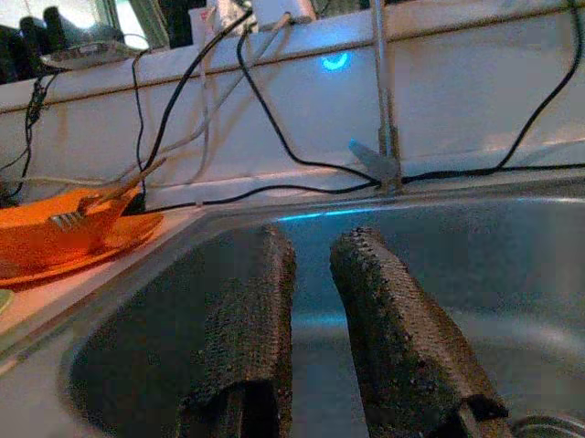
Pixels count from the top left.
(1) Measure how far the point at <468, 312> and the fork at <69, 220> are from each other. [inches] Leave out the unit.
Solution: 17.9
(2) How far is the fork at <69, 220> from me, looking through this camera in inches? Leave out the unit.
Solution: 13.6
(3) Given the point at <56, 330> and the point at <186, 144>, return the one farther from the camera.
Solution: point at <186, 144>
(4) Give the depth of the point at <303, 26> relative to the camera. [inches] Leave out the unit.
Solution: 18.5
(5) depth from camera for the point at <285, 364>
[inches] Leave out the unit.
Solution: 2.5
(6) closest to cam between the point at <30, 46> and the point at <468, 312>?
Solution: point at <468, 312>
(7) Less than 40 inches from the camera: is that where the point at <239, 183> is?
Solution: Yes
